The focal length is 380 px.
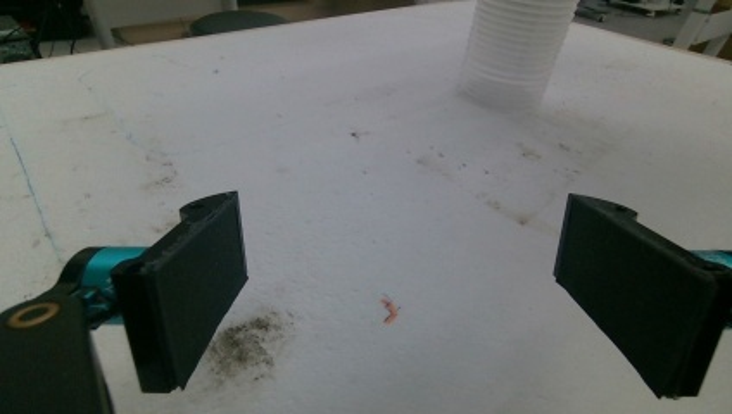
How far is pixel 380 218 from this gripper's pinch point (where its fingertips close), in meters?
0.08

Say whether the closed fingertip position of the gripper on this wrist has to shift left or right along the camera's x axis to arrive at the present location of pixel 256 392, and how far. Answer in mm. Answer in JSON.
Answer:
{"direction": "left", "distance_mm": 45}

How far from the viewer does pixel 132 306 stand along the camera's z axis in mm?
60

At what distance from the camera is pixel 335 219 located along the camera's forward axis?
0.19m

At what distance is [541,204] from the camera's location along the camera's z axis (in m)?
0.21

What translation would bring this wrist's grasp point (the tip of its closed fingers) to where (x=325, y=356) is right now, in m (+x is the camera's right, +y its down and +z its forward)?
(-0.024, 0.045, 0.018)

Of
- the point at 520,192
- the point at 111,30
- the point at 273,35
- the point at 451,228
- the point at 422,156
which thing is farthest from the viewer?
the point at 111,30

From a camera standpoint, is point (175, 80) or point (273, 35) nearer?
point (175, 80)

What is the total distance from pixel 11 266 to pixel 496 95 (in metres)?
0.30

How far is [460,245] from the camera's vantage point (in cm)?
18.0

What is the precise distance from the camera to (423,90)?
324 mm

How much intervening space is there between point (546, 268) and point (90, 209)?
218 millimetres

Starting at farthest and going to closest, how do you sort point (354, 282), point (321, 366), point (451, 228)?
point (451, 228), point (354, 282), point (321, 366)

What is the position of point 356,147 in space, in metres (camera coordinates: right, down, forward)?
(-0.006, -0.039, 0.242)

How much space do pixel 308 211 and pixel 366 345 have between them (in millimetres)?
79

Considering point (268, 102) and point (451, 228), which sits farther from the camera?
point (268, 102)

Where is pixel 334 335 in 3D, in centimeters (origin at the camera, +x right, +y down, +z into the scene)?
(-1.2, 4.7, 13.8)

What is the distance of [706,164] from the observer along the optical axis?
0.852 feet

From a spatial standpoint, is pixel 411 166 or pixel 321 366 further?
pixel 411 166

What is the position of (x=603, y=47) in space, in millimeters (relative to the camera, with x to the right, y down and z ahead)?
(308, -208, 483)

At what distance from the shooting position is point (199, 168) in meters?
0.21

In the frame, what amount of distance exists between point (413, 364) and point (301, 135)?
0.17 metres

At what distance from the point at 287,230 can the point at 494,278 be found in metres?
0.10

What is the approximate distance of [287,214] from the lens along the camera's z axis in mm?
188

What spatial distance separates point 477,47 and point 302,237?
0.700 feet

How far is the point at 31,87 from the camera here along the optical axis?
275mm

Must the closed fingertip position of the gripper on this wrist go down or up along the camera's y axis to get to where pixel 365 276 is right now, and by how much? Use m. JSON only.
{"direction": "down", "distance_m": 0.022}
